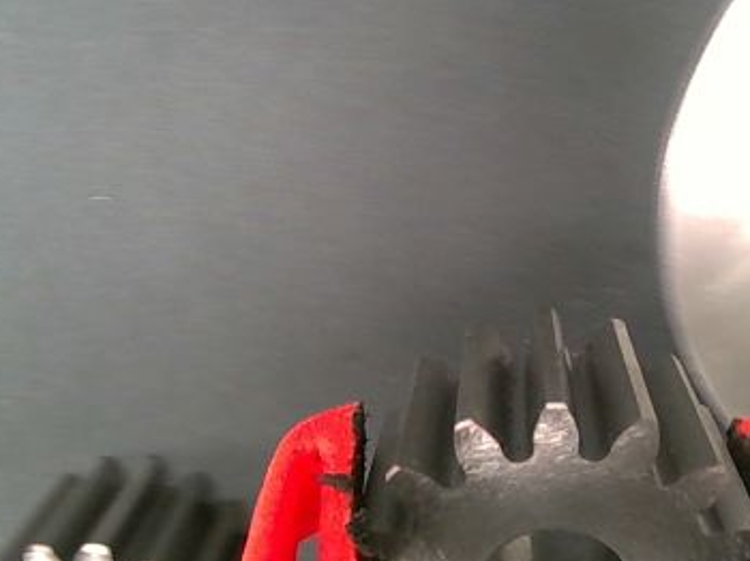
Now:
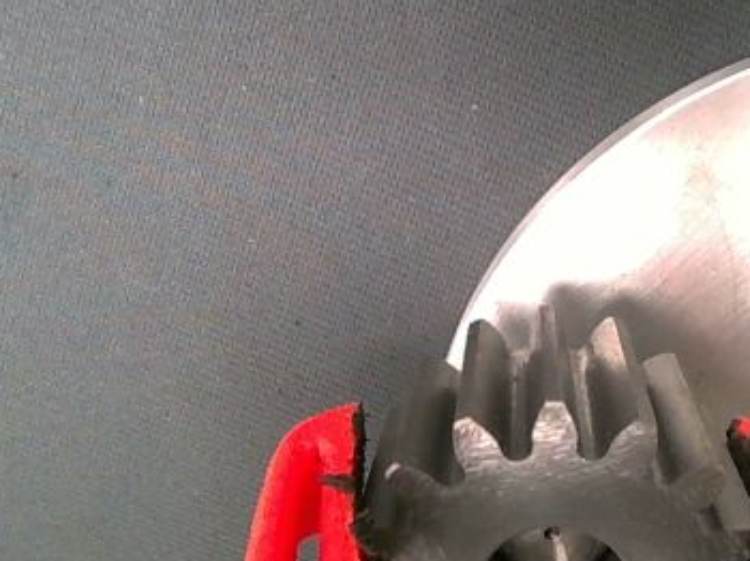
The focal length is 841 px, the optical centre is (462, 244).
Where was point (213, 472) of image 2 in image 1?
[482, 207]
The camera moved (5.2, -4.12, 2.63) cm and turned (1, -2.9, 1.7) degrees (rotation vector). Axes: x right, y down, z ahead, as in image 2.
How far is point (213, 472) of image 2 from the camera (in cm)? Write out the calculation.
Match in image 1: (482, 207)
Lens distortion: small
Without the rotation = (482, 207) rotated by (-1, 2.9, -1.7) degrees = (524, 220)
Disparity in x = 524 - 213 = 311 px
Pixels from centre = 524 - 462 = 62 px
Depth = (focal length * move right - pixels from centre * move ahead) / disparity = (841 * 5.2 - 62 * 2.63) / 311 = (4373.2 - 163.06) / 311 = 4210.14 / 311 = 13.5 cm
